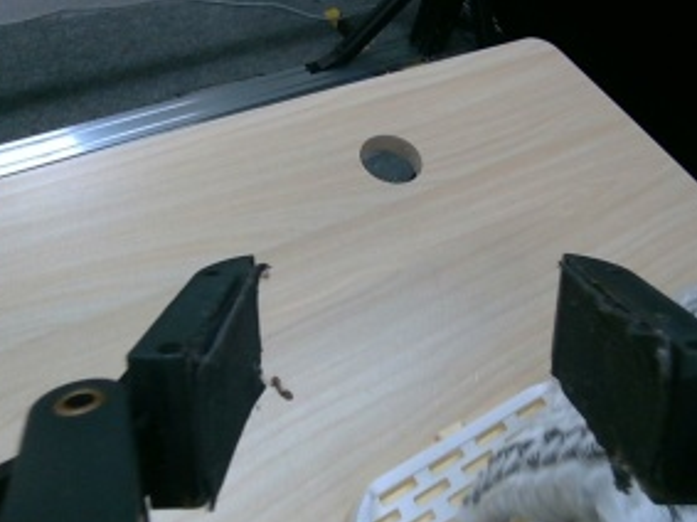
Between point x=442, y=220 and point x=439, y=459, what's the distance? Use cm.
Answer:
17.1 centimeters
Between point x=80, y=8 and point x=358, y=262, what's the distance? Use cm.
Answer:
134.5 centimeters
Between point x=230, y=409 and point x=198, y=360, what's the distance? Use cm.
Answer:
1.6 centimeters
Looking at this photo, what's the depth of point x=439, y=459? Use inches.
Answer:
11.2 inches
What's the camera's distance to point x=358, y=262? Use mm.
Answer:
357 millimeters
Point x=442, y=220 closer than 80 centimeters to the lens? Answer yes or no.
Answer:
yes
